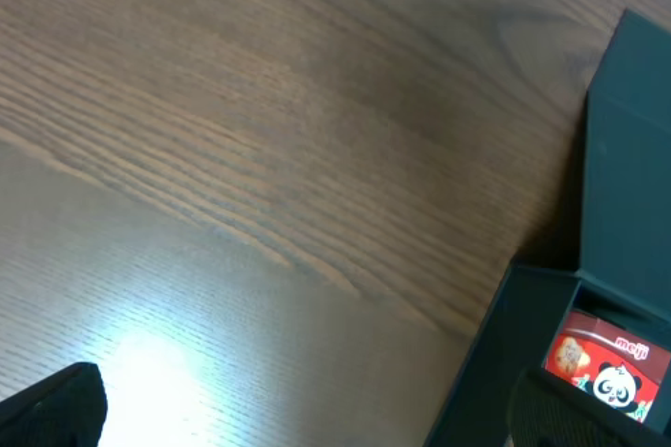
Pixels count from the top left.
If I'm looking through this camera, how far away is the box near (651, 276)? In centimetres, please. 31.2
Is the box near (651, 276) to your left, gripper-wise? no
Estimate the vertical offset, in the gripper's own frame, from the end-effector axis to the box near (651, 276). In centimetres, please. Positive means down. 9.5
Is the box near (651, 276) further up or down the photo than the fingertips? up
